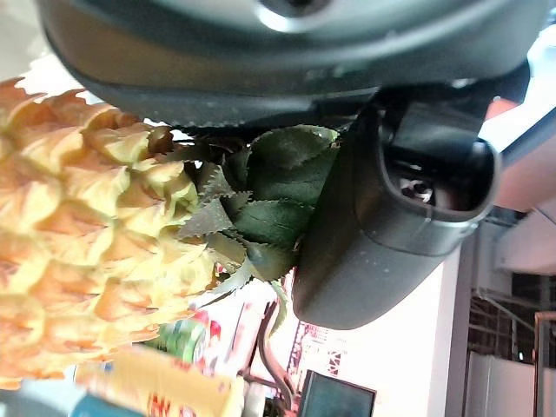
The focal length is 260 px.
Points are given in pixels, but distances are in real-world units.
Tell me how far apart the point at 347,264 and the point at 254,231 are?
3.1cm

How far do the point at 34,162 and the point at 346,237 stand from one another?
10.1cm

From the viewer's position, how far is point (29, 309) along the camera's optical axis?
0.287 feet

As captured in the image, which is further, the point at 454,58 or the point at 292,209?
the point at 292,209

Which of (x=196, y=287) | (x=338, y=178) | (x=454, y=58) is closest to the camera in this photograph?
(x=454, y=58)

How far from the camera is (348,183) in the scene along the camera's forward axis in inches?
2.58

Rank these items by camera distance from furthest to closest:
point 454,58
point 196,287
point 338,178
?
point 196,287 > point 338,178 > point 454,58

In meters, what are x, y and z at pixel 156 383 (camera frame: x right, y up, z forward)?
(-0.155, -0.191, 0.307)

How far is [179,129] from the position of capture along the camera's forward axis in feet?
0.264

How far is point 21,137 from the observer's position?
86 mm

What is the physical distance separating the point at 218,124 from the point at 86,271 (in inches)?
2.79

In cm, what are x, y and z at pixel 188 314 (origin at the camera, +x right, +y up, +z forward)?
(-4.2, -3.9, 10.9)

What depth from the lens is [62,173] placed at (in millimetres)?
87

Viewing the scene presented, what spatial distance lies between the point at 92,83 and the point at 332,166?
0.058 meters

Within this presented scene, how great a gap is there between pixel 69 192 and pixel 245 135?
62mm

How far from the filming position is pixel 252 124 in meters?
0.069

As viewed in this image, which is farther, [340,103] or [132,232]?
[132,232]

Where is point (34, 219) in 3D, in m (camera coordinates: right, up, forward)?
(-0.080, 0.000, 0.082)

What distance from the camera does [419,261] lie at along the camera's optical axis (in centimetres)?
6.5

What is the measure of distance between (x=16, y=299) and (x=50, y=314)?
0.011 meters

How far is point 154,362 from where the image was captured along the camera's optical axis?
1.038 feet

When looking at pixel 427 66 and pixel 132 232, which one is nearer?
pixel 427 66

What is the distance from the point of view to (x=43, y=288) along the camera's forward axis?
3.45 inches
